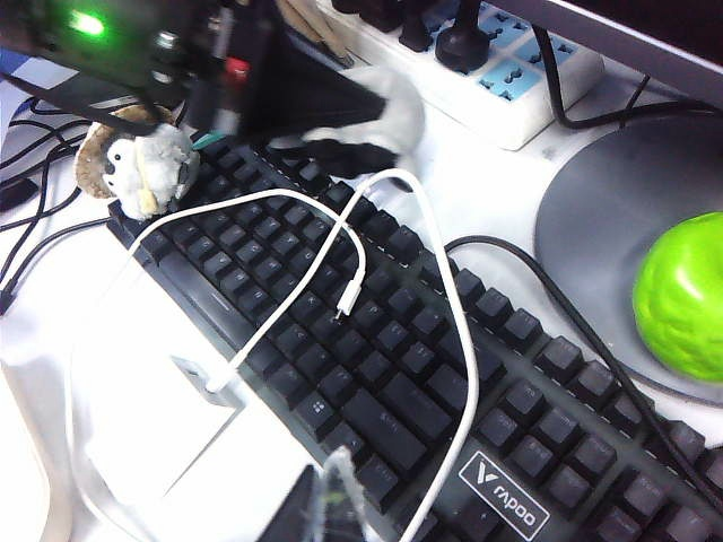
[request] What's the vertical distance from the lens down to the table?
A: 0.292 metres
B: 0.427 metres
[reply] A: 0.292 metres
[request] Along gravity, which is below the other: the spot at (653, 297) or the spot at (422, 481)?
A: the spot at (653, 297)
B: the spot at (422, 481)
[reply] B: the spot at (422, 481)
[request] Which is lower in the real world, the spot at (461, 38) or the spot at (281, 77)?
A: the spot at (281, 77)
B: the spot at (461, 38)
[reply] B: the spot at (461, 38)
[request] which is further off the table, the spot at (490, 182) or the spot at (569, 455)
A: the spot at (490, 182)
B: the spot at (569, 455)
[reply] B: the spot at (569, 455)
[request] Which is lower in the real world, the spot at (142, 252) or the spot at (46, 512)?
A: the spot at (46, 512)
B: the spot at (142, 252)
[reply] B: the spot at (142, 252)
